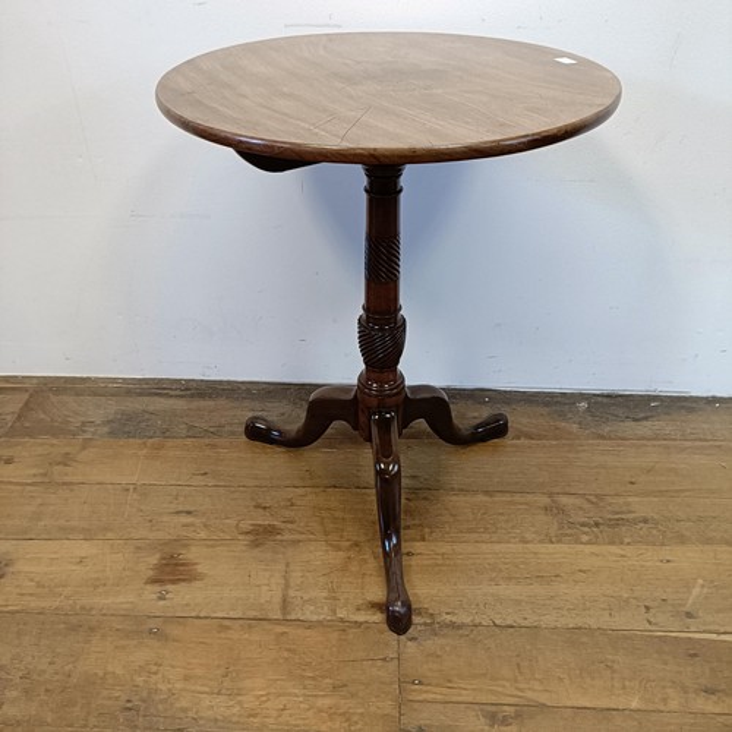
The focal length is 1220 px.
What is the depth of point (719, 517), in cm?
183.0
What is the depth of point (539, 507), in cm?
184.4
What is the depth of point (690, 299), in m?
2.023
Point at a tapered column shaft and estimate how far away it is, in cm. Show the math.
Pixel: (382, 297)
Edges: (368, 438), (385, 166)
Size in the image = √((385 − 368)² + (438 − 166)²) = 273 px
Real size ≈ 39.0 cm
Depth = focal length × real size ÷ size in the image = 1220 × 39.0 ÷ 273 = 174.3 cm
